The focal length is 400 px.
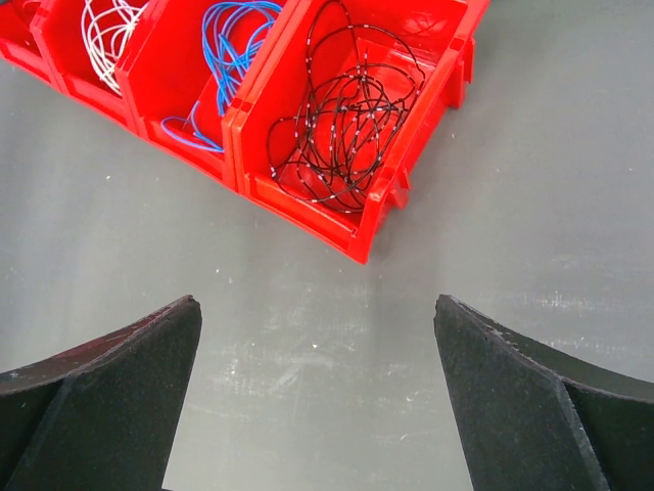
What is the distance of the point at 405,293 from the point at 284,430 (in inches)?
5.77

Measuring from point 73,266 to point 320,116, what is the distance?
0.300 meters

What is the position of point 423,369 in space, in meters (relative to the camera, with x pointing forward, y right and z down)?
(0.295, 0.071, 0.089)

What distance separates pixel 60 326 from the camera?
0.407 meters

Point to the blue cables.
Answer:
[230,41]

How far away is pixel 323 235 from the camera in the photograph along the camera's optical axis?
29.5cm

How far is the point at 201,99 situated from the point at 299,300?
215 mm

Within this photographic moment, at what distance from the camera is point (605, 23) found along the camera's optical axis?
0.289 metres

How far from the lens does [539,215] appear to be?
0.285 metres

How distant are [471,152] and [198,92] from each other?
25.5 centimetres

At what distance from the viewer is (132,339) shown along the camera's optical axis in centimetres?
9.9

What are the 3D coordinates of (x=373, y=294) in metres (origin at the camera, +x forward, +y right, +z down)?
(0.314, 0.036, 0.035)

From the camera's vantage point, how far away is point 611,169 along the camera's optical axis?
0.275 meters

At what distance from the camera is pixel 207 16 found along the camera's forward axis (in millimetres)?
352

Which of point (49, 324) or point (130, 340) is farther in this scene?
point (49, 324)

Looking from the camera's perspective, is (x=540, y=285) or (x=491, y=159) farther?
(x=491, y=159)

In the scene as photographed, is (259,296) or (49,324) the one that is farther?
(49,324)

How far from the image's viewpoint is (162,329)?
11.2 cm

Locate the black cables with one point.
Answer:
(341, 113)
